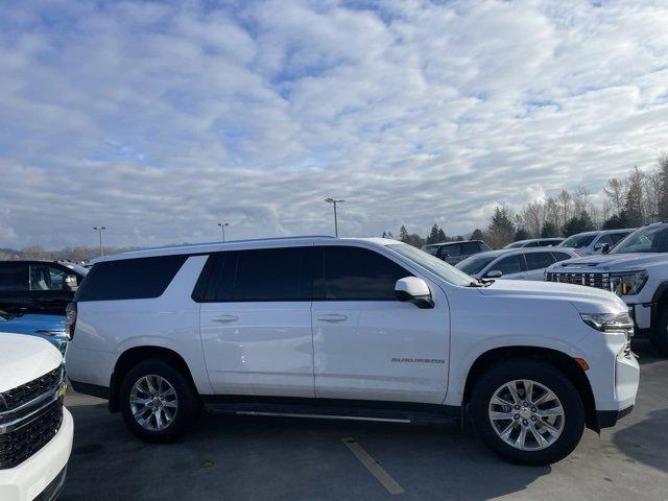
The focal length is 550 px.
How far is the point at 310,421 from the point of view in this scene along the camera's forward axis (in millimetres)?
5934

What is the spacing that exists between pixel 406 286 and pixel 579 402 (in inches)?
65.2

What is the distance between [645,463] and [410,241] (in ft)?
198

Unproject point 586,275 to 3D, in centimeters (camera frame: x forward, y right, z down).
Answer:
(835, 385, 37)

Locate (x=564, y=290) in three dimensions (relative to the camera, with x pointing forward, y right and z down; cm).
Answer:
(489, 206, 36)

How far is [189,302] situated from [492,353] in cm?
292

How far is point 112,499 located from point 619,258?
7.73 m

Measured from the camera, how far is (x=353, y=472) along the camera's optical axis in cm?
454

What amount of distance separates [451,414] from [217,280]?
2.56 m

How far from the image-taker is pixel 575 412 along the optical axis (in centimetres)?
438

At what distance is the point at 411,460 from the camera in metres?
4.73

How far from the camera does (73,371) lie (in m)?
5.85

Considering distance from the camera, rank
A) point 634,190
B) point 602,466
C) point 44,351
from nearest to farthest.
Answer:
point 44,351 < point 602,466 < point 634,190

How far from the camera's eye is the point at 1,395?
9.61ft

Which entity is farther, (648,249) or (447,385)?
(648,249)

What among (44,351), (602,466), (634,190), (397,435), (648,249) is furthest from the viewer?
(634,190)

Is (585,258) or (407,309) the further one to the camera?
(585,258)

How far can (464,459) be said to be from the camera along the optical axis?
185 inches

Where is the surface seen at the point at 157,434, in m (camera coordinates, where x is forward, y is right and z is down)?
(5.41, -1.75, 1.82)

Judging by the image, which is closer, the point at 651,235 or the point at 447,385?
the point at 447,385

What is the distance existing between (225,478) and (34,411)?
6.05ft

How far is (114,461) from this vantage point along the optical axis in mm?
5027

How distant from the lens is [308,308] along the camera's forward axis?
5031mm
